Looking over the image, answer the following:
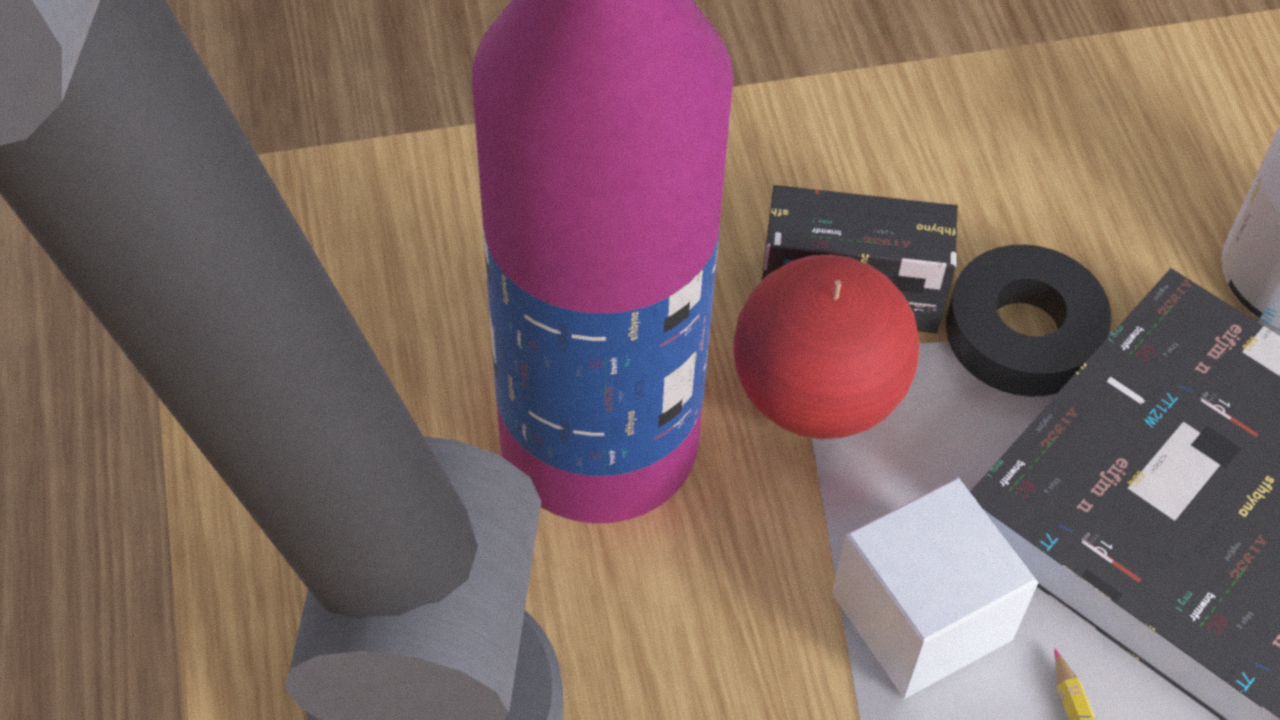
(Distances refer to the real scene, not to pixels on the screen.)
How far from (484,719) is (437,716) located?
0.02 meters

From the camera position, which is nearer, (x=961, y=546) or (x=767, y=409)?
(x=961, y=546)

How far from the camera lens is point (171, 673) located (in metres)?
1.60

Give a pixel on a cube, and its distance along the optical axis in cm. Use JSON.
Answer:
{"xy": [932, 586], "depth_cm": 71.6}

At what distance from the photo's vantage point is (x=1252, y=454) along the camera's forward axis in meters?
0.78

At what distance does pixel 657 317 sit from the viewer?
2.209ft

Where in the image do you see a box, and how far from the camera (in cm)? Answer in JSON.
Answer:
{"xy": [870, 239], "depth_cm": 81.3}

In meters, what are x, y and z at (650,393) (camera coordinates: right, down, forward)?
(0.004, 0.013, 0.714)

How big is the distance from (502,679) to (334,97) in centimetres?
144.7

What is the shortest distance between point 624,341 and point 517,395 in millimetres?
73

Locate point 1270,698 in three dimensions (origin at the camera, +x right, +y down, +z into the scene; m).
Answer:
(0.246, 0.132, 0.721)

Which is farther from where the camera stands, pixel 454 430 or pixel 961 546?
pixel 454 430

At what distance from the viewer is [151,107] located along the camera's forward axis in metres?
0.42

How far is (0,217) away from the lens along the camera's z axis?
187.6 centimetres

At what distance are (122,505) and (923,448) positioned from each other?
1068mm

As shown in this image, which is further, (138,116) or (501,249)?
(501,249)

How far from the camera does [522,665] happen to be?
0.71 m

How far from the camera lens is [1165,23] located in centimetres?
206.6

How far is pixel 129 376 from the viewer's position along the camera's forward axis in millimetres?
1772
